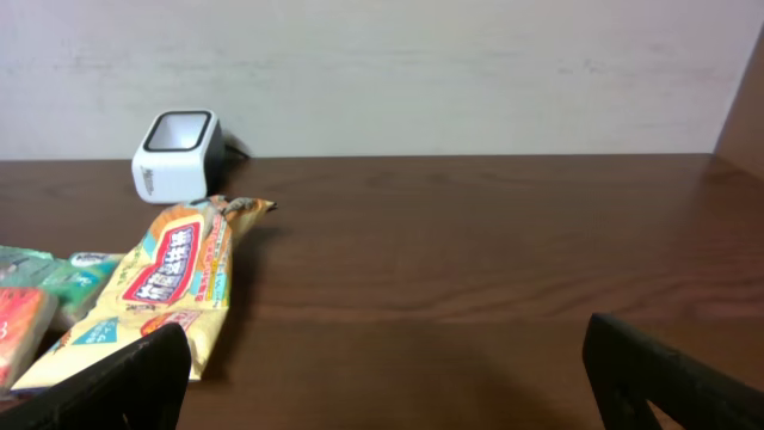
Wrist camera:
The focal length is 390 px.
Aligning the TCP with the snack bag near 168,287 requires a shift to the left.
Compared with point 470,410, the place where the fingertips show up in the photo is higher.
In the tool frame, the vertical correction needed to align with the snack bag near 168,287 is 110 millimetres down.
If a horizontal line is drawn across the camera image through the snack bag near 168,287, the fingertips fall below it.
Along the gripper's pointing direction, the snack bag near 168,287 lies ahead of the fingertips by 182 millimetres.
